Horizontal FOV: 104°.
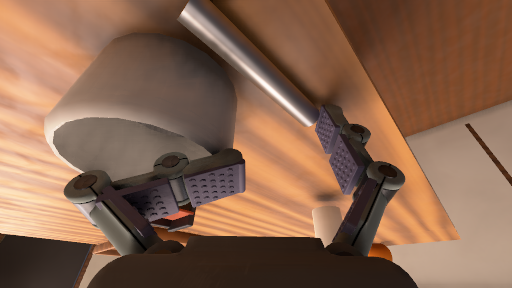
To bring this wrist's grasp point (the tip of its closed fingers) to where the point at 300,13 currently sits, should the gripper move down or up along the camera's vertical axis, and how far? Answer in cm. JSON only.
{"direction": "up", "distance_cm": 4.8}

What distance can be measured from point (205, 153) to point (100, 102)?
0.092 m

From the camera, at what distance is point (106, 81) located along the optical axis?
82 millimetres

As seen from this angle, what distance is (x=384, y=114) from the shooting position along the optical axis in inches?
6.03

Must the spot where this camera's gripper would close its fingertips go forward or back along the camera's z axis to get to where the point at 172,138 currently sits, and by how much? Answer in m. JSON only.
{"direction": "forward", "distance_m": 0.034}

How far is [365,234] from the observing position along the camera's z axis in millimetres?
72

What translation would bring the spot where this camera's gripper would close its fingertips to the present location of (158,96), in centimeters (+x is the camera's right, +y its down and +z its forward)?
(-4.0, -0.4, -5.6)

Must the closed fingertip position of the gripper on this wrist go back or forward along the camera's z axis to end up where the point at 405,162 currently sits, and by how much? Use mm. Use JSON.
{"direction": "forward", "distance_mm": 72}

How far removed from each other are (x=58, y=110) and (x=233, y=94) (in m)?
0.084

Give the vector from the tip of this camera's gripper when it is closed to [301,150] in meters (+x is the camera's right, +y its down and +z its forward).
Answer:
(0.045, 0.022, 0.057)

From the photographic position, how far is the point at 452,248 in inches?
39.79

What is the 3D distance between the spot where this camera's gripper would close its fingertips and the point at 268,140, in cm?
4.7

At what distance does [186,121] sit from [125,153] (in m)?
0.091

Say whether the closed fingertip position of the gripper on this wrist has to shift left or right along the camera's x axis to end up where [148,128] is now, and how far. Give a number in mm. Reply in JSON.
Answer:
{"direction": "left", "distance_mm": 89}

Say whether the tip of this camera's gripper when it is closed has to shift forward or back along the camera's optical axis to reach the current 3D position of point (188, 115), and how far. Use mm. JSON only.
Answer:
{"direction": "back", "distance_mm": 52}

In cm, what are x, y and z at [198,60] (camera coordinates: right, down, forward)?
(-3.1, -4.5, 10.8)

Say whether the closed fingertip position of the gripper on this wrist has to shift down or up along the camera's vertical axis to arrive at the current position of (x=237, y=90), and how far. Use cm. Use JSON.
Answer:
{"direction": "up", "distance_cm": 2.1}

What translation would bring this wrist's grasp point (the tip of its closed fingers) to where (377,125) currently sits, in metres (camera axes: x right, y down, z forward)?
(0.100, 0.001, 0.025)

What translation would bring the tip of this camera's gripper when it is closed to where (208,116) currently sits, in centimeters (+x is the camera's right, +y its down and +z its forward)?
(-2.2, 0.2, -4.3)

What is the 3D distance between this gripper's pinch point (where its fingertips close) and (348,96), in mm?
67
